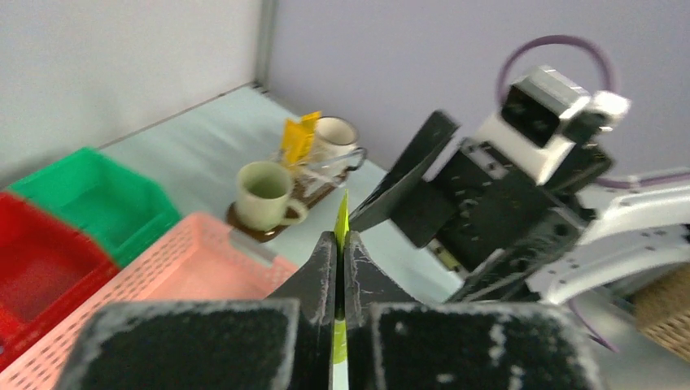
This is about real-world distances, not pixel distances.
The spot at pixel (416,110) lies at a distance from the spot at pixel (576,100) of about 62 cm.
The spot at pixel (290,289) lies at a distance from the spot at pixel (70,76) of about 68 cm.
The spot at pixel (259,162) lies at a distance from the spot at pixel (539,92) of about 45 cm.
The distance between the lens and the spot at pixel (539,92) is 21 cm.
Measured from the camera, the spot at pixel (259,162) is 58 cm away.
